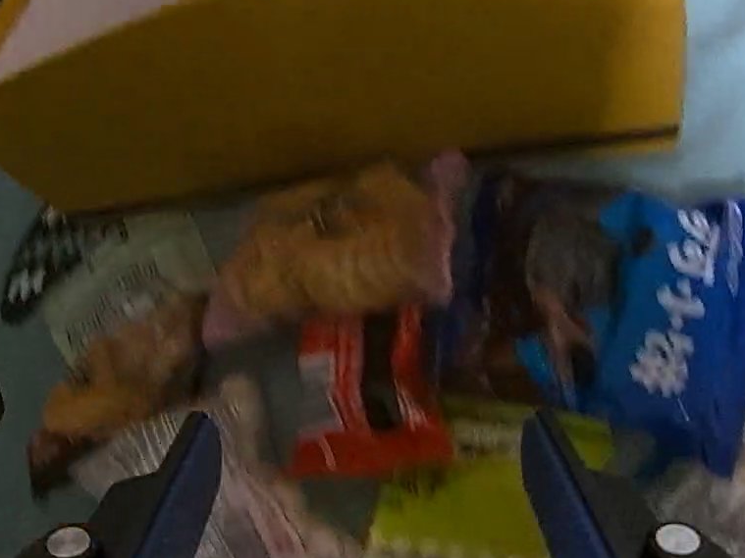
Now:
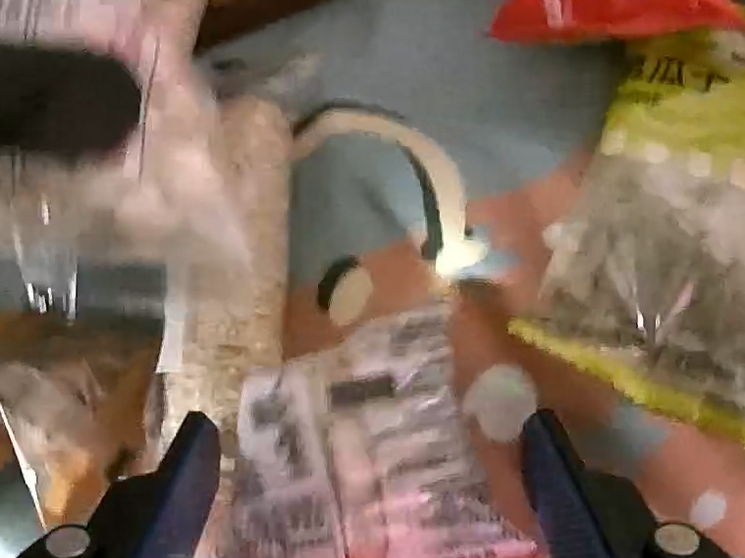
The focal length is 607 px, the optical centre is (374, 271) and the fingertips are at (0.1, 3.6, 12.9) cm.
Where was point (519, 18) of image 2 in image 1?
[304, 461]
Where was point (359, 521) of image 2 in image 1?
out of view
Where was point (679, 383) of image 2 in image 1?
out of view
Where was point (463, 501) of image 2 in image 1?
out of view
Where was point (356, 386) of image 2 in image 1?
out of view
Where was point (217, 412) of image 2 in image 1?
out of view
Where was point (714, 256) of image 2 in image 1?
out of view
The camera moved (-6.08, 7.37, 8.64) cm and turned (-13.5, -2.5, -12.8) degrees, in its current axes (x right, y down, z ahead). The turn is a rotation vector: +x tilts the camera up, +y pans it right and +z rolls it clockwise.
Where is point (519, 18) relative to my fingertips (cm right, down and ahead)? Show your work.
Match in image 1: (304, 461)
Lens distortion: too large to triangulate
Depth by eye ≈ 13.4 cm
Right of the camera ≈ 3.5 cm
Down from the camera ≈ -6.1 cm
From the fingertips = (right, down, depth) - fingertips = (3.5, -6.1, 13.4) - (0.1, 3.6, 12.9) = (3.4, -9.7, 0.5) cm
Would closing now pinch that exact spot? no
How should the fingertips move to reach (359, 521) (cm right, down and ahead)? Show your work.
Match in image 1: out of view, so can't triangulate
Depth by eye ≈ 12.2 cm
Right of the camera ≈ -0.3 cm
Down from the camera ≈ 5.3 cm
From the fingertips = (right, down, depth) - fingertips = (-0.3, 5.3, 12.2) - (0.1, 3.6, 12.9) = (-0.4, 1.7, -0.7) cm
Would closing now pinch that exact spot? maybe
